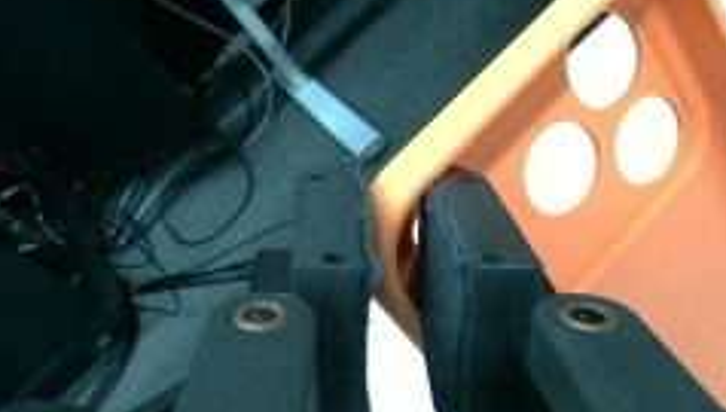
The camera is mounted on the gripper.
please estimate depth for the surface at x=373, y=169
Roughly 52.5 in.
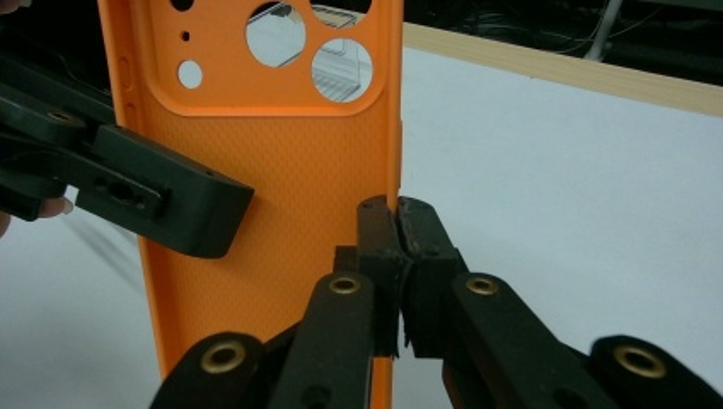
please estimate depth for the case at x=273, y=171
Roughly 4.2 in.
